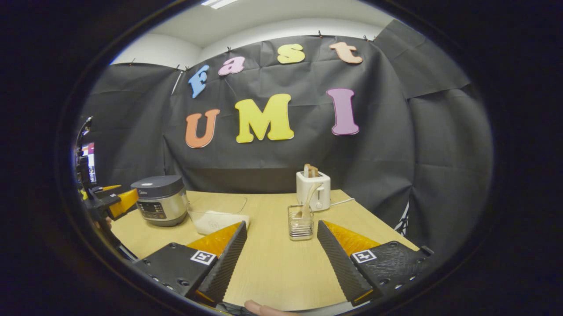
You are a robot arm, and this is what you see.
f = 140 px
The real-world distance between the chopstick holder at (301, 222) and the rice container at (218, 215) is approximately 0.239 metres.
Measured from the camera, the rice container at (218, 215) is 0.382 metres away.
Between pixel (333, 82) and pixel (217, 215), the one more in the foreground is pixel (217, 215).
